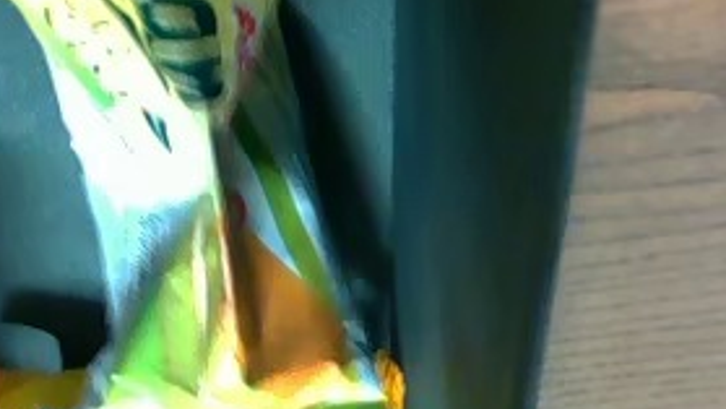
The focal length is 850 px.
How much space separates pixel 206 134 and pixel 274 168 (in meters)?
0.018

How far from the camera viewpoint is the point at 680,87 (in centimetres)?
15.3

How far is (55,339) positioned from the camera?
16.1 cm

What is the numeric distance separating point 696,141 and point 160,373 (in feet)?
0.330

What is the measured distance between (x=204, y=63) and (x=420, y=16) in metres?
0.044

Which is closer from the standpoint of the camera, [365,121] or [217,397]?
[217,397]

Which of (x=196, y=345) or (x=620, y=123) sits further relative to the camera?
(x=620, y=123)

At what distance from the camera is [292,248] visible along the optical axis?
0.124 metres

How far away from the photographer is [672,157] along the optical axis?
0.160 metres

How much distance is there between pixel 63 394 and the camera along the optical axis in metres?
0.151

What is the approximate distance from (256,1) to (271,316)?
4.6 centimetres

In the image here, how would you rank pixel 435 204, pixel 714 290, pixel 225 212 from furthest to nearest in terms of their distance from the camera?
pixel 714 290
pixel 435 204
pixel 225 212

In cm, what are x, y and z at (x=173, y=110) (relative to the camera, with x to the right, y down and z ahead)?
(-2.4, -1.2, 10.4)

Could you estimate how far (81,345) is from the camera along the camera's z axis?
0.162 meters

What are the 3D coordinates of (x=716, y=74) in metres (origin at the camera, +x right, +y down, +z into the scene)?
(0.057, -0.021, 0.153)

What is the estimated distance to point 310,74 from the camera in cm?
13.9

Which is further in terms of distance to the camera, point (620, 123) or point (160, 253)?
point (620, 123)

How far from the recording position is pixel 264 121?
12.0cm

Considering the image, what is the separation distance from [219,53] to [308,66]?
4.1cm

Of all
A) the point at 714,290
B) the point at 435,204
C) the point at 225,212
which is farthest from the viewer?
the point at 714,290

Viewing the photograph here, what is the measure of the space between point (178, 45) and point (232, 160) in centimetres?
2.1

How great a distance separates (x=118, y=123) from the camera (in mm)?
109

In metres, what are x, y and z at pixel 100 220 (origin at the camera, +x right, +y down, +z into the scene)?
(-0.041, 0.002, 0.126)
